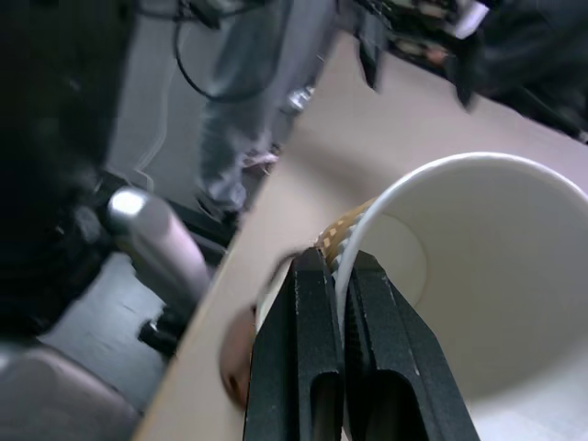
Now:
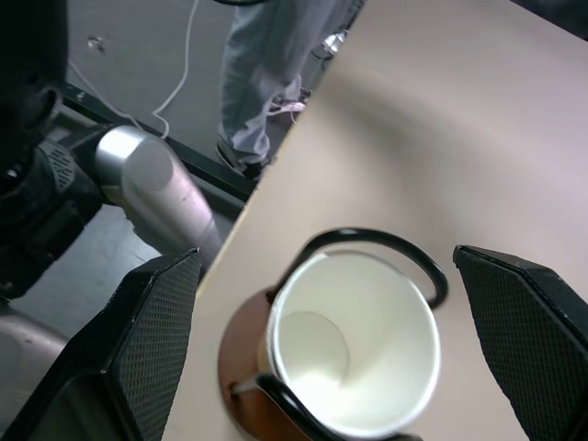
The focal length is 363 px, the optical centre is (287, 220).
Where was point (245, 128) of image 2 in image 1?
[222, 179]
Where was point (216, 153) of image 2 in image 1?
[195, 204]
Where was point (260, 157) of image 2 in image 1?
[237, 206]
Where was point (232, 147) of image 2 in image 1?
[211, 197]
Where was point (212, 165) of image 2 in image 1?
[192, 215]
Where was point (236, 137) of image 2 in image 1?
[214, 188]
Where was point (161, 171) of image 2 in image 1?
[161, 222]
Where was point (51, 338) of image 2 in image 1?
[76, 368]
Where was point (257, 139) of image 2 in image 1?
[234, 189]
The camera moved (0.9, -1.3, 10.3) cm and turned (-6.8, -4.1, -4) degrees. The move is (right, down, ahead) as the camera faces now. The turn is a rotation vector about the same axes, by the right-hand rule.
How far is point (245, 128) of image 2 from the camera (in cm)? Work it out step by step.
Match in image 1: (222, 179)
Lens distortion: small
Without the rotation = (222, 179) rotated by (6.8, 4.1, 4) degrees = (252, 132)
Parallax in x = 252 - 245 = 7 px, too small to triangulate
Depth by eye: about 102.6 cm
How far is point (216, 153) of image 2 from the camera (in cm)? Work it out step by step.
Match in image 1: (195, 204)
Lens distortion: small
Without the rotation = (195, 204) rotated by (6.8, 4.1, 4) degrees = (224, 155)
Parallax in x = 224 - 216 = 8 px, too small to triangulate
Depth by eye: about 117.6 cm
